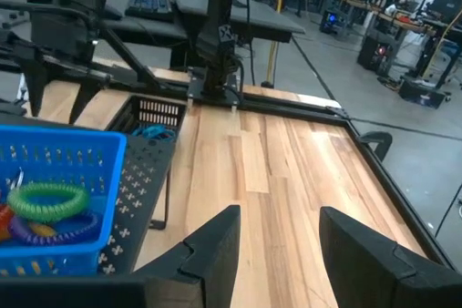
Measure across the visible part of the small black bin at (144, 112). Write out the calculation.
Real size ≈ 12.7 cm
Edges: (118, 112), (181, 122)
Apparent size = √((181 - 118)² + (122 - 112)²) = 64 px
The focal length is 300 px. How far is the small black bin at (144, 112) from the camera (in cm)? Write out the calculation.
Distance = focal length · real size / apparent size = 300 · 12.7 / 64 = 59.5 cm
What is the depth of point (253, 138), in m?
0.658
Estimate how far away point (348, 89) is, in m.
3.936
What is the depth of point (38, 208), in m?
0.189
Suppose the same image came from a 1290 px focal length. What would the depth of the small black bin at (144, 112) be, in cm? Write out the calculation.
Distance = focal length · real size / apparent size = 1290 · 12.7 / 64 = 256.0 cm
